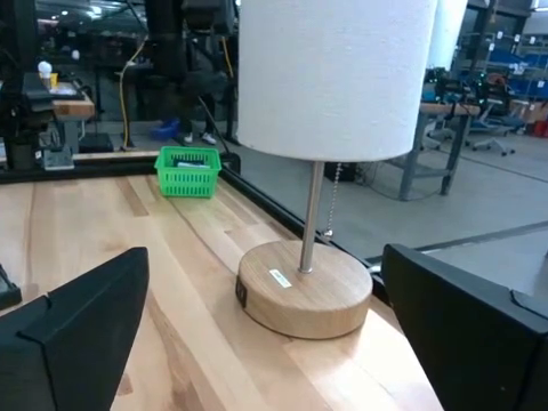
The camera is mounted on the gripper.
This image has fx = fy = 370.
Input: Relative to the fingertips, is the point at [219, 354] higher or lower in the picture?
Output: Lower
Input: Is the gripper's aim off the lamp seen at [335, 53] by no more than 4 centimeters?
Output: No
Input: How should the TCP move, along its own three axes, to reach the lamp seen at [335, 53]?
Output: Right: 5.5 centimeters, then up: 6.4 centimeters, then forward: 17.5 centimeters
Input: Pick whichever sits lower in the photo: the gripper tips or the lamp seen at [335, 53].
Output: The gripper tips
